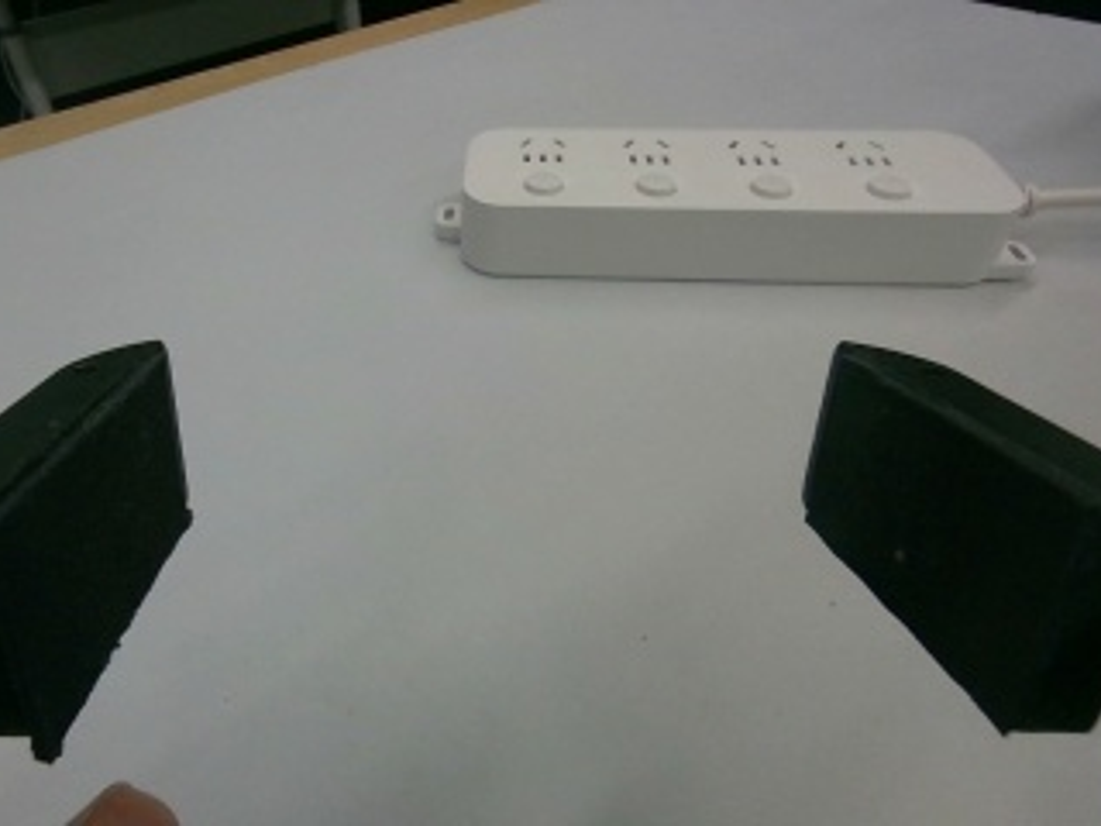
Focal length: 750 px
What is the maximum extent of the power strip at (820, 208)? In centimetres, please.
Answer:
Approximately 22.6 centimetres.
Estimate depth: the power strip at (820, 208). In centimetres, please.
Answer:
It's about 26.9 centimetres away.
